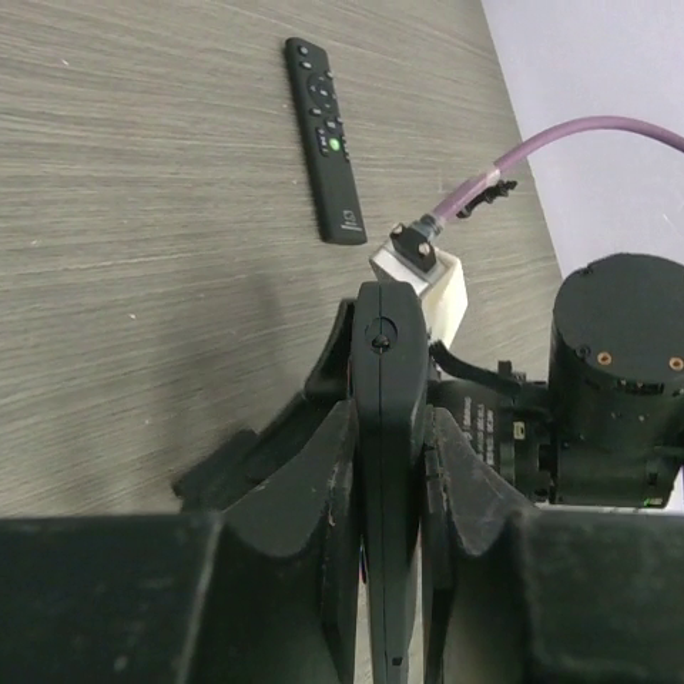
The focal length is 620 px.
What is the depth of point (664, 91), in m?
0.699
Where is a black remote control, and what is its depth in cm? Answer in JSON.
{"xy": [321, 128], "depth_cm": 43.8}
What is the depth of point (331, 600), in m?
0.075
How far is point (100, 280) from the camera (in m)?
0.299
